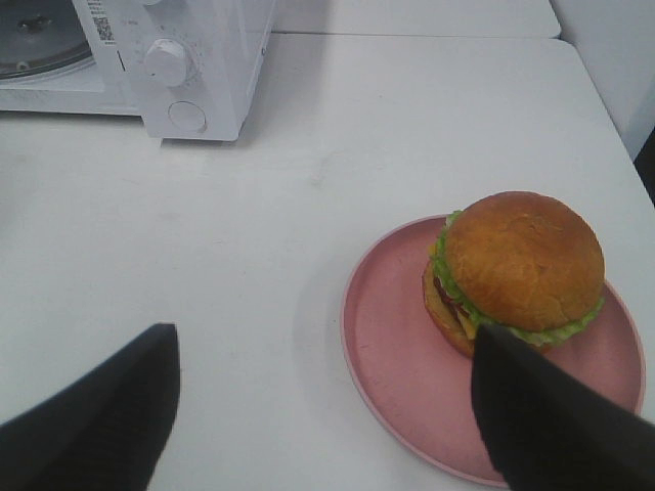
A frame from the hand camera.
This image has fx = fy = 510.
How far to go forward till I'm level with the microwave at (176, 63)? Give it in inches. Approximately 14.1in.
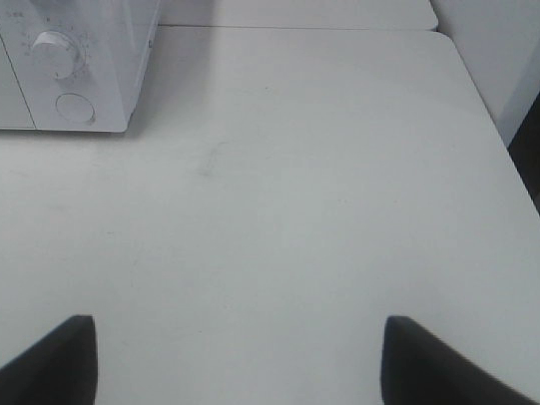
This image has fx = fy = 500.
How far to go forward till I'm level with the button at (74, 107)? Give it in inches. Approximately 15.7in.
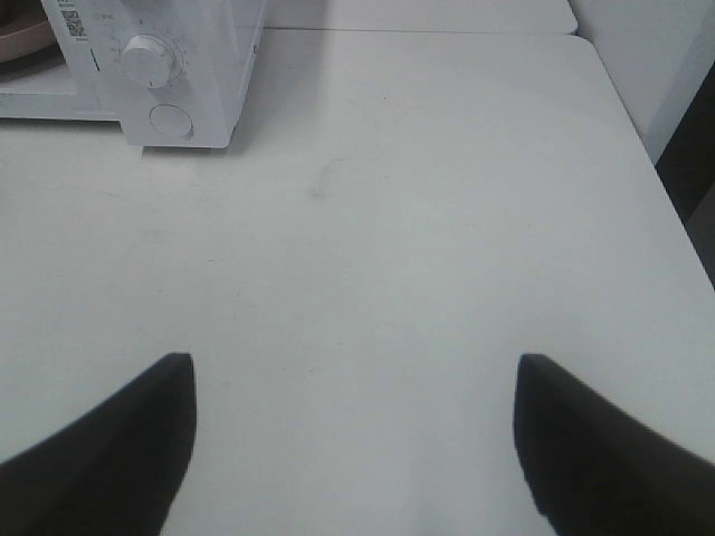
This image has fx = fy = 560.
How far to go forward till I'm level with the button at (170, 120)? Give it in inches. Approximately 15.7in.
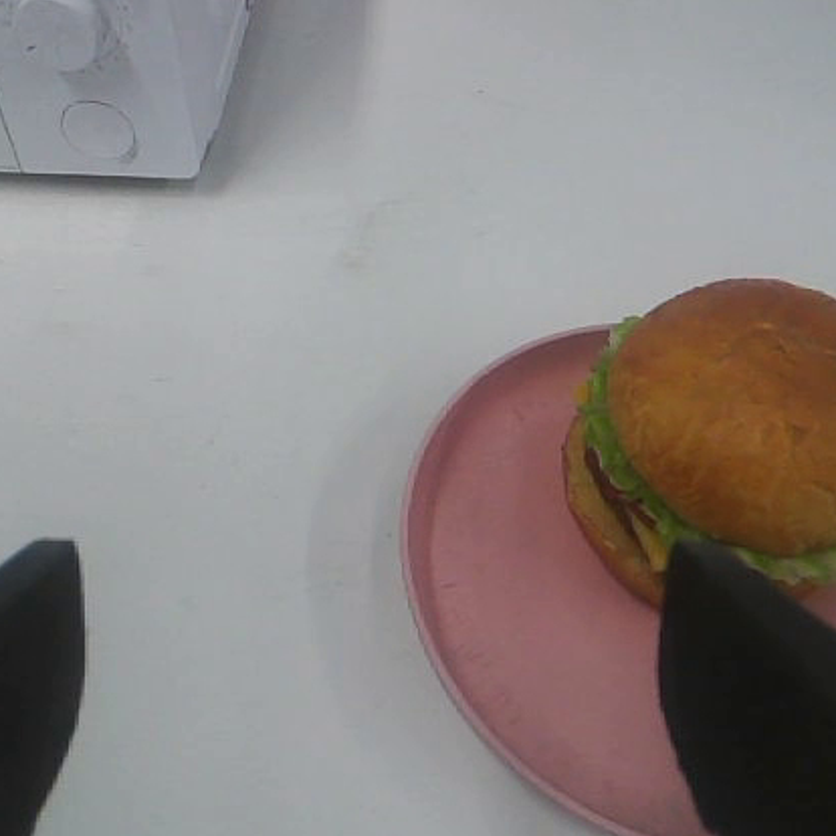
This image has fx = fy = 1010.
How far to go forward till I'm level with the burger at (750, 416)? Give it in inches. Approximately 6.9in.
